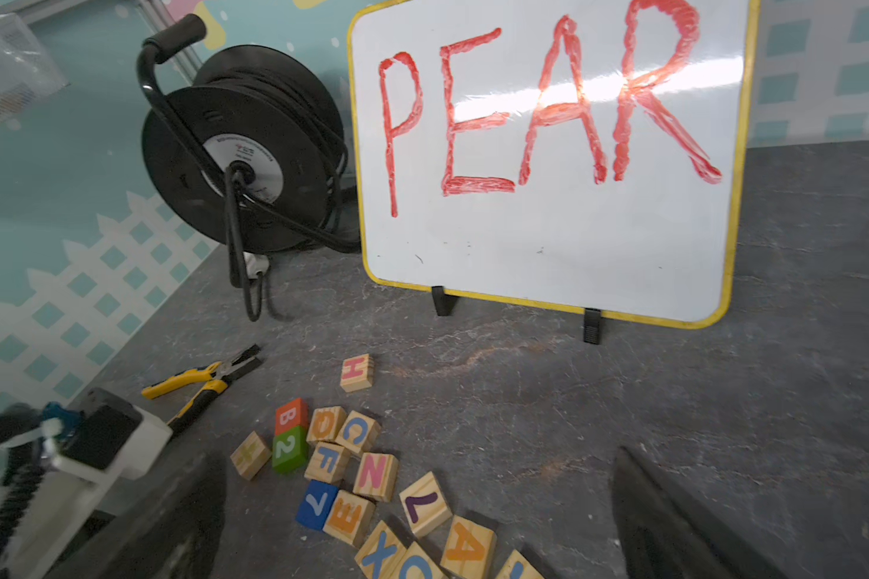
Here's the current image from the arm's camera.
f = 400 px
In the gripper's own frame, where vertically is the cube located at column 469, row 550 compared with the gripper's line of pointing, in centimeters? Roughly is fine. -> Down by 20 cm
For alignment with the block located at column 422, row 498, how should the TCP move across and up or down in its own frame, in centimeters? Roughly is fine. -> Right by 0 cm, down by 20 cm
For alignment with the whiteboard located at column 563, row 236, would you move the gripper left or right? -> Right
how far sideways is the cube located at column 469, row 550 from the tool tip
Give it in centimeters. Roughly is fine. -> Right by 3 cm
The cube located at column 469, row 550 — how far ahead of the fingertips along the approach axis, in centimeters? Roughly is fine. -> Approximately 9 cm
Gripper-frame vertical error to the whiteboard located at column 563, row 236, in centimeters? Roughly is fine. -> Down by 6 cm
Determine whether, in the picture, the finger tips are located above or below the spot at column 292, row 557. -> Above
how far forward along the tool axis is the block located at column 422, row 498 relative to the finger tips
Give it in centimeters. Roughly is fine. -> Approximately 13 cm
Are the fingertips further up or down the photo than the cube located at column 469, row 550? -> Up
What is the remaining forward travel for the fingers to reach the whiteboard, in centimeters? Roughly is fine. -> Approximately 26 cm
